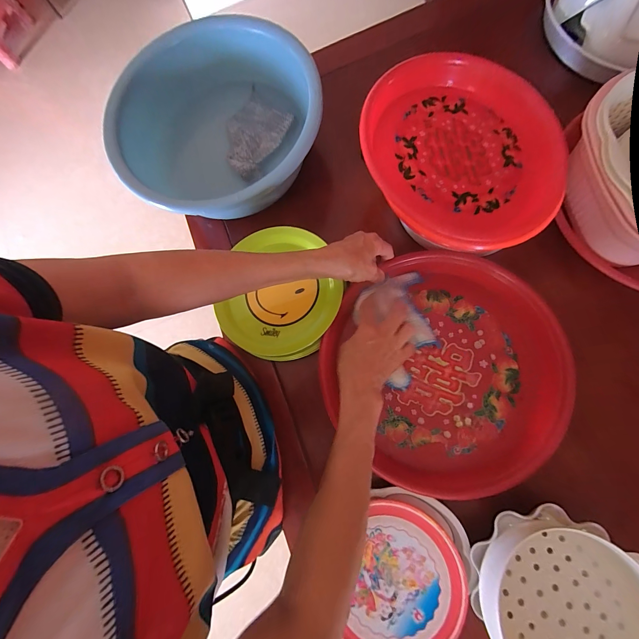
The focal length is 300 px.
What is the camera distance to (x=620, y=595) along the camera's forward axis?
0.331 m

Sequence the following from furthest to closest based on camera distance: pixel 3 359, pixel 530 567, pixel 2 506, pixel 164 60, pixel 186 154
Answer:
pixel 186 154 → pixel 164 60 → pixel 530 567 → pixel 3 359 → pixel 2 506

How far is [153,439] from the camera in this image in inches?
8.76

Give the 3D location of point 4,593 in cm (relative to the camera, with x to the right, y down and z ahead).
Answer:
(-13.7, 11.9, 12.9)

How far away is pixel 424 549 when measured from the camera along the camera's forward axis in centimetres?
36.0

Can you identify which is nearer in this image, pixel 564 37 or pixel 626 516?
pixel 626 516

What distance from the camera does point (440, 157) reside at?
382 mm

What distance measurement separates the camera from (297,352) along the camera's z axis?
16.97 inches

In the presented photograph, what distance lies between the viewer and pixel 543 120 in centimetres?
38.7

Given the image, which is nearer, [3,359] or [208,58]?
[3,359]

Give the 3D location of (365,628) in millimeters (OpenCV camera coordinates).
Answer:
(54, 365, 351)

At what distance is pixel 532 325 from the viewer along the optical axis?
40.7 centimetres

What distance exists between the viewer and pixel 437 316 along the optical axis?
0.440 metres

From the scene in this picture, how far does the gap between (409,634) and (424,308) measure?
1.300ft

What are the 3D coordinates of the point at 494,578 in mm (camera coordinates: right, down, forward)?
(194, 288, 330)

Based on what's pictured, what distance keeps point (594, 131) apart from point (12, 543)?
0.613m

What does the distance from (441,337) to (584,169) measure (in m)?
0.299

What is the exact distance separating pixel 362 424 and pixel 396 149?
337 mm

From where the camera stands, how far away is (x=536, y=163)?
1.291 ft

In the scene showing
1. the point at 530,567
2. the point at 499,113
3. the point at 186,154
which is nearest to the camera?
the point at 530,567

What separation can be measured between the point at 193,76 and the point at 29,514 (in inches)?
23.79

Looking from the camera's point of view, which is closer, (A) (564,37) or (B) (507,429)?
(B) (507,429)

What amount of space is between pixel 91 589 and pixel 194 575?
7.9 cm
